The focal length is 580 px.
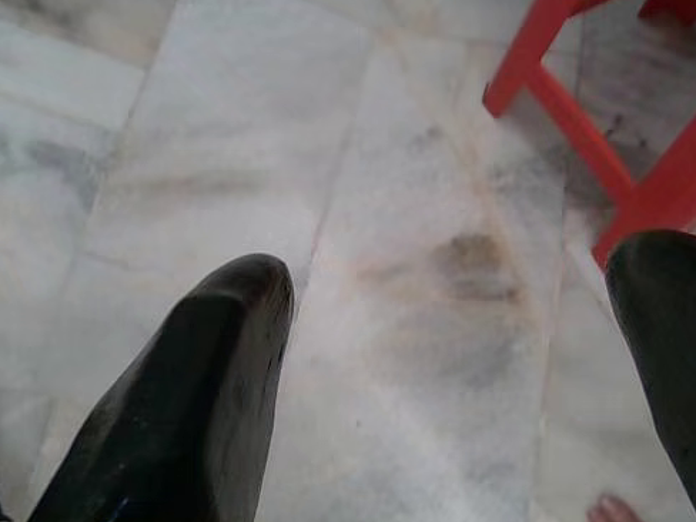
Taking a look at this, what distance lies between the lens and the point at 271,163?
75.8cm

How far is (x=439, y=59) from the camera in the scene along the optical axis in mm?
803

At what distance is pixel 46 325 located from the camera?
0.71 meters

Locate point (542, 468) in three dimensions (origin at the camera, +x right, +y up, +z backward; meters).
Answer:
(0.217, -0.231, -0.629)

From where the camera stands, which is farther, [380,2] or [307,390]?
[380,2]

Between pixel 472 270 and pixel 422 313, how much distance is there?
0.276 ft

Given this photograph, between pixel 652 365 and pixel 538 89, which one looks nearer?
pixel 652 365

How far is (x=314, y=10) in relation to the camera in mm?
836

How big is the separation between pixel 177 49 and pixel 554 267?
600 mm

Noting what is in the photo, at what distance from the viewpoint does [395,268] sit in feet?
2.36

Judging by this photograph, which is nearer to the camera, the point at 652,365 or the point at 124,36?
the point at 652,365

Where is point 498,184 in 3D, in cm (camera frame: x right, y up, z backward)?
(19.7, 10.0, -75.1)

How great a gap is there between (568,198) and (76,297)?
63.9 cm

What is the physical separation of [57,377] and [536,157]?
668 mm

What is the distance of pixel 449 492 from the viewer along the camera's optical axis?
2.036 feet

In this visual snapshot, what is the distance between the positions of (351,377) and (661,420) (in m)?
0.60

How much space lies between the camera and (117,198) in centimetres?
75.0

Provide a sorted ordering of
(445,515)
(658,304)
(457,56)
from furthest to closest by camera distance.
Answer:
1. (457,56)
2. (445,515)
3. (658,304)

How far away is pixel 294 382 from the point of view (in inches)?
26.69

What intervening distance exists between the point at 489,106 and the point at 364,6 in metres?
0.24

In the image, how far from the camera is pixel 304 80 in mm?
799

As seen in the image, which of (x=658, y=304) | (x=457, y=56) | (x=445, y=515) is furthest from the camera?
(x=457, y=56)

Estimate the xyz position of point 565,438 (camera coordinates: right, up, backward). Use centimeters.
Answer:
(24.6, -20.1, -63.9)
